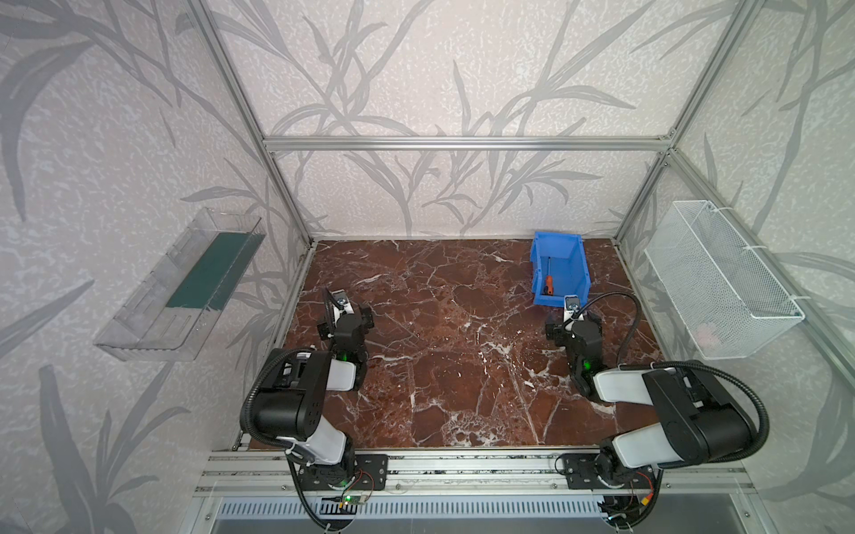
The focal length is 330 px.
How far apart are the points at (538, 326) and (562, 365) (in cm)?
13.1
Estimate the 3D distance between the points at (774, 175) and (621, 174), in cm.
42.1
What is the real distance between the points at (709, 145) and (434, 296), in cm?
86.5
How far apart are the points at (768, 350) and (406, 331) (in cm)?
86.4
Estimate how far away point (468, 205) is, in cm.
117.0
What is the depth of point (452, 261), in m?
1.17
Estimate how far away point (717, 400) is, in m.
0.46
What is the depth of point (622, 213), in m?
1.20
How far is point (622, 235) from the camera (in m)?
1.24
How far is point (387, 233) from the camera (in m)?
1.27
